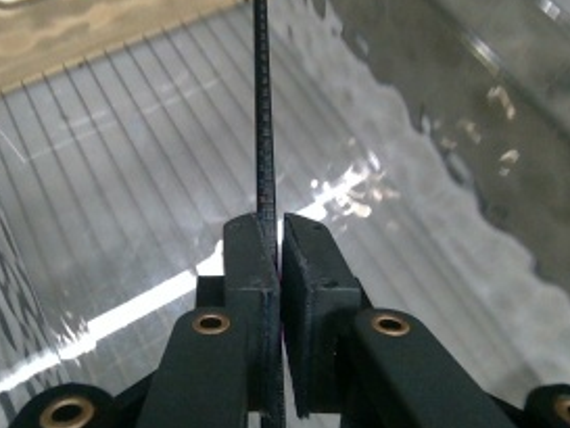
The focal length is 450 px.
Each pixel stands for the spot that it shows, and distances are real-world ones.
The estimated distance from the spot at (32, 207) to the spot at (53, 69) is 0.071 m.
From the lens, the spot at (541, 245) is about 0.190 m away.
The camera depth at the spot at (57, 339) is 0.159 m.
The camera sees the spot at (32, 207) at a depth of 0.177 m.
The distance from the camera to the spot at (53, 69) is 0.204 m.
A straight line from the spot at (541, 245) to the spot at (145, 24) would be 0.200 m long.
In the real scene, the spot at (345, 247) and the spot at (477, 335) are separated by 0.059 m, point to point.
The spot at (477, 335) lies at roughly 0.181 m from the camera.
